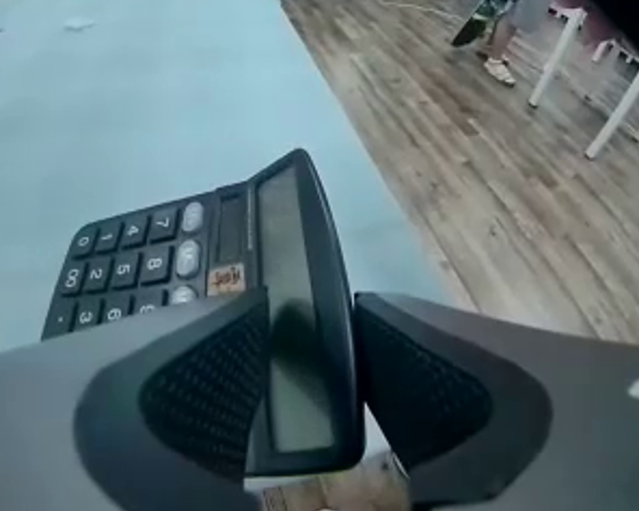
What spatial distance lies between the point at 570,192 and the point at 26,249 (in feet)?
6.105

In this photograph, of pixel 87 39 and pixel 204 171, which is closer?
pixel 204 171

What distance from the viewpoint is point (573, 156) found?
1.510m

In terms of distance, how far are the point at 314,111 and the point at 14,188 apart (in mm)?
252

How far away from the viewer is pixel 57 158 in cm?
20.3

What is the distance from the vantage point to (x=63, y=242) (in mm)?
177

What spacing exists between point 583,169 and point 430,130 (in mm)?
915

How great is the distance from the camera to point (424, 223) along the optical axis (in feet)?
3.924

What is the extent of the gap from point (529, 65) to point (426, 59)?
3.334 feet

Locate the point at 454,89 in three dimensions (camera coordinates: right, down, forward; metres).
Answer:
(0.832, -0.946, 1.684)

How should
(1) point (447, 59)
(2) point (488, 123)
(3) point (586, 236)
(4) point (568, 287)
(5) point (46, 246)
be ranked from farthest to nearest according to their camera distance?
(1) point (447, 59) → (2) point (488, 123) → (3) point (586, 236) → (4) point (568, 287) → (5) point (46, 246)

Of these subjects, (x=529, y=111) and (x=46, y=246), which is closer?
(x=46, y=246)

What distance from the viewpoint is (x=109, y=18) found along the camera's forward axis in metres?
0.320

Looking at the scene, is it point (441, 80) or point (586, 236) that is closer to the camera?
point (586, 236)

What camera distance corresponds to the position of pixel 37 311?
0.509ft

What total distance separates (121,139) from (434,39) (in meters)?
2.577

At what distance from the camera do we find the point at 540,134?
1.575 m

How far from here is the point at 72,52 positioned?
270mm

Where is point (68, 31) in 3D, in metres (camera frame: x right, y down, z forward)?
(-0.344, -0.268, 0.293)

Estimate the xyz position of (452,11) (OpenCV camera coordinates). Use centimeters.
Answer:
(136.9, -229.0, 243.8)

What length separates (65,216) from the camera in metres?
0.184

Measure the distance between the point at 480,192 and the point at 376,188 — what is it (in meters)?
1.269

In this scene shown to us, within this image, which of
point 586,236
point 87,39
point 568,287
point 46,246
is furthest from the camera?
point 586,236
